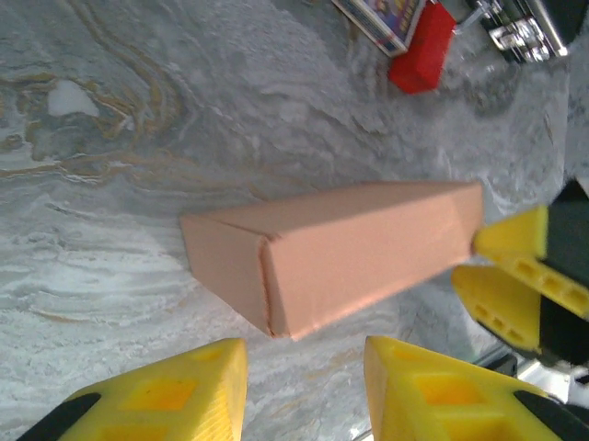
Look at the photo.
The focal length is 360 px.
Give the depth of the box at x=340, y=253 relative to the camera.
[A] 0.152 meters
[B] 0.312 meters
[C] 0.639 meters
A
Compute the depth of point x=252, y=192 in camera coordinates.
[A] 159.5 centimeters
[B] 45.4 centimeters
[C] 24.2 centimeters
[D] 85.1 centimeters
C
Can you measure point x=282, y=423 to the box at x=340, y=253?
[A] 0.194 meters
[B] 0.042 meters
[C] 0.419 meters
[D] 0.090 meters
A
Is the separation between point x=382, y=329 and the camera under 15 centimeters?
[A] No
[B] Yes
A
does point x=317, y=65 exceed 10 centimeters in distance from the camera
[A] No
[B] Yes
B
